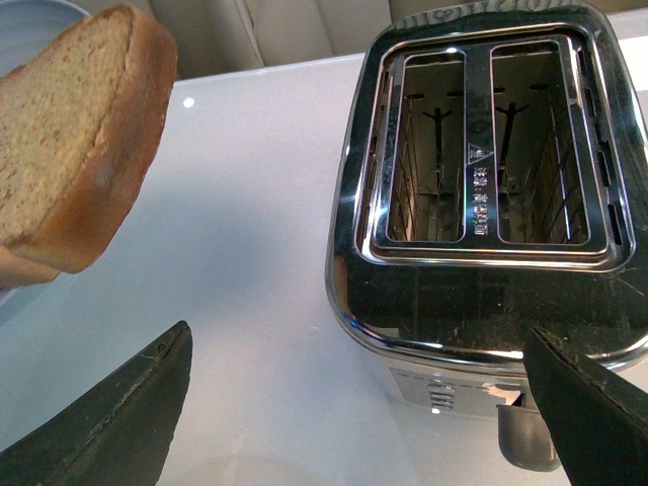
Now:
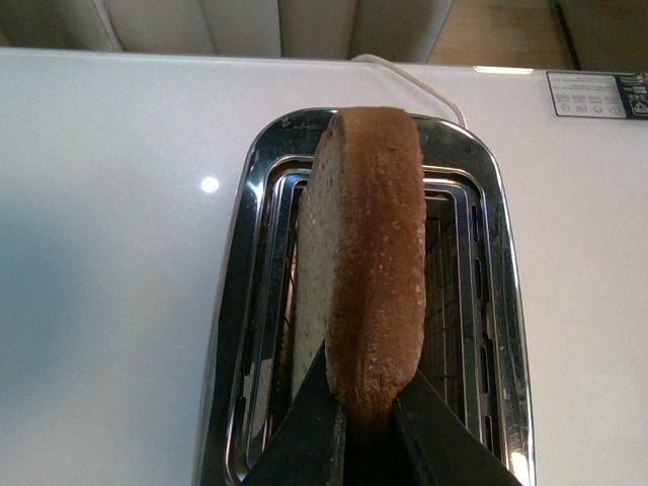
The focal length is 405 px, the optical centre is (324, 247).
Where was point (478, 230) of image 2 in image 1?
[586, 65]
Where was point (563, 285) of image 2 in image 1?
out of view
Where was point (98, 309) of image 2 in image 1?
[246, 251]
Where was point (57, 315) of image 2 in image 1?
[215, 257]
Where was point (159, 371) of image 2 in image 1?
[295, 296]
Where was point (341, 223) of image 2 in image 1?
moved
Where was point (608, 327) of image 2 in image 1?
out of view
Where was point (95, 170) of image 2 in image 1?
[243, 152]
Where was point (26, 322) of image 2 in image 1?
[193, 263]
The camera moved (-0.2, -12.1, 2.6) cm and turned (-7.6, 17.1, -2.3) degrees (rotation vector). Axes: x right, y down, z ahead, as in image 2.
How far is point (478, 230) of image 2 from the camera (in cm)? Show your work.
In image 1: (586, 65)
Lens distortion: small
Without the rotation = (586, 65) rotated by (7.6, -17.1, 2.3) degrees = (456, 34)
Shift in y = 34 - 230 = -196 px
Pixels from centre = 34 - 247 = -213 px
Depth = (focal length * move down - pixels from centre * move ahead) / shift = (405 * (-12.1) - (-213) * 2.6) / (-196) = (-4900.5 - (-553.8)) / (-196) = -4346.7 / (-196) = 22.2 cm
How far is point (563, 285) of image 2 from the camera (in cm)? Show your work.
In image 1: out of view, so can't triangulate
Depth ~ 42.3 cm
